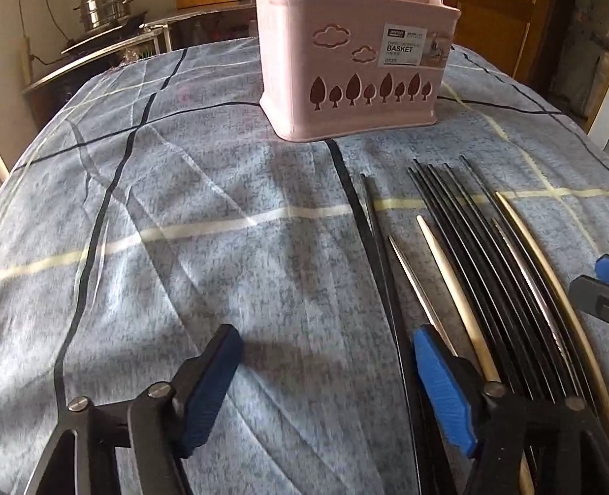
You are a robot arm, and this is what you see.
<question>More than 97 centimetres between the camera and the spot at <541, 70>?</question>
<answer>yes</answer>
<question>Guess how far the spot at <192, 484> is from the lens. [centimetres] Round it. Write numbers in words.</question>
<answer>eight centimetres</answer>
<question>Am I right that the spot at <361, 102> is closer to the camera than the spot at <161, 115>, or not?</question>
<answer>yes</answer>
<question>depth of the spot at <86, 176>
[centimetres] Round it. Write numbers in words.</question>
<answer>twenty centimetres</answer>
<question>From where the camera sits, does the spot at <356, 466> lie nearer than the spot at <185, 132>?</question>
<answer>yes</answer>
